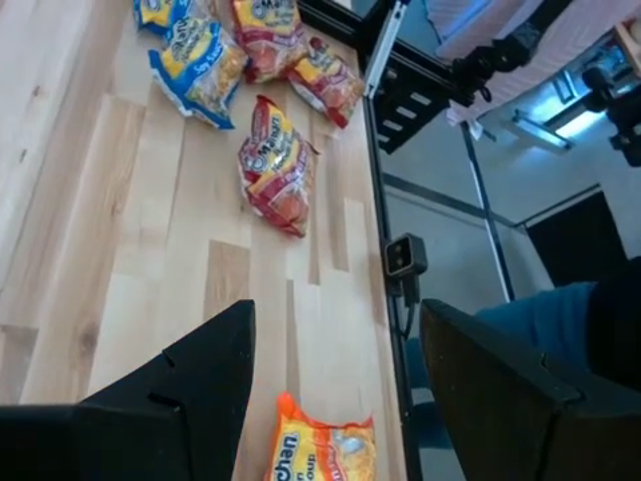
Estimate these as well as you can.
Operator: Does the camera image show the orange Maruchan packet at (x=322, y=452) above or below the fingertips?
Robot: below
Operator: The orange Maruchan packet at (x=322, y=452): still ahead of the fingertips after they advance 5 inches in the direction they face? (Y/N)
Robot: Y
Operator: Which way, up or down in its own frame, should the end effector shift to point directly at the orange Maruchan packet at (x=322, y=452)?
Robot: down
